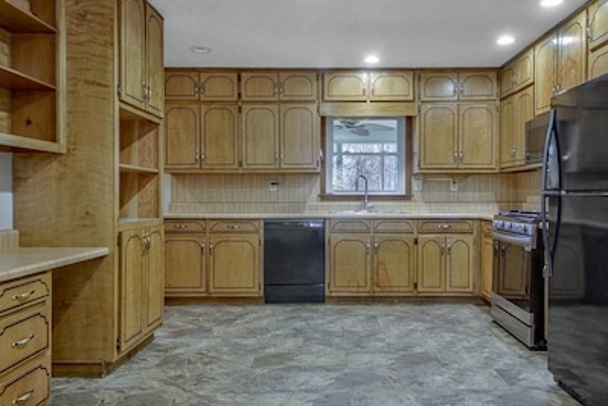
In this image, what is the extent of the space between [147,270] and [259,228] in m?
1.54

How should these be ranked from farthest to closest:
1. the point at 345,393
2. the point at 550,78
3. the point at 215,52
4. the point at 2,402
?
the point at 215,52 → the point at 550,78 → the point at 345,393 → the point at 2,402

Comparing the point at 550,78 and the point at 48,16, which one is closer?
the point at 48,16

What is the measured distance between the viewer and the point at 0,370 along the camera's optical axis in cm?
212

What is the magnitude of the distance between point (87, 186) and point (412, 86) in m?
3.37

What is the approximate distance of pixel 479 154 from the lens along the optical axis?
496 centimetres

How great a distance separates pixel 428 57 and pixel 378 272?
2191mm

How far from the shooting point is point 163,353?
136 inches

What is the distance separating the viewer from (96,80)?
298cm

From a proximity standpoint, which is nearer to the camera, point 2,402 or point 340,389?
point 2,402

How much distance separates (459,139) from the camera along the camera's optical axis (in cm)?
498

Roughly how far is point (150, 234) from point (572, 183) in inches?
110

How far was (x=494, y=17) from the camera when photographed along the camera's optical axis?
11.5 ft

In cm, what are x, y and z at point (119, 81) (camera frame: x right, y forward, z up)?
(-112, 303, 75)

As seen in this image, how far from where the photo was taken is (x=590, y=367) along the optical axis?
2325 mm

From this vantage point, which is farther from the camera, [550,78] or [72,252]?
[550,78]

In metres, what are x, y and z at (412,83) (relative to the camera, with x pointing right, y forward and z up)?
(1.16, 5.00, 1.27)

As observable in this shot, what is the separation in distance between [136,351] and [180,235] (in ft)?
5.34

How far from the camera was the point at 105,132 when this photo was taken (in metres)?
2.97

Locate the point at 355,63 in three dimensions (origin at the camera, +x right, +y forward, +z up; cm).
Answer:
(54, 488, 143)

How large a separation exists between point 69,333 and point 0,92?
4.78 feet

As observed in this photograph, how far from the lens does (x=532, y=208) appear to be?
4.63m

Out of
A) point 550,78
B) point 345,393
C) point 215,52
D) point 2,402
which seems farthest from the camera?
point 215,52
